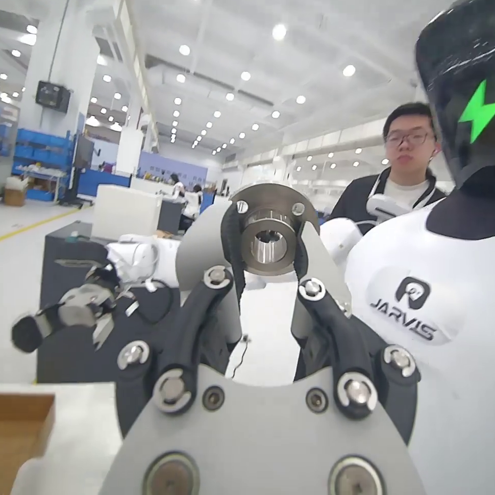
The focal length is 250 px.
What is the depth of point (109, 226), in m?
1.103
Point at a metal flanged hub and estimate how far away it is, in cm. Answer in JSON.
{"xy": [274, 211], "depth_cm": 12.8}
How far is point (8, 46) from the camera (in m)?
4.749
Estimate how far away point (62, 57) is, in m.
4.219
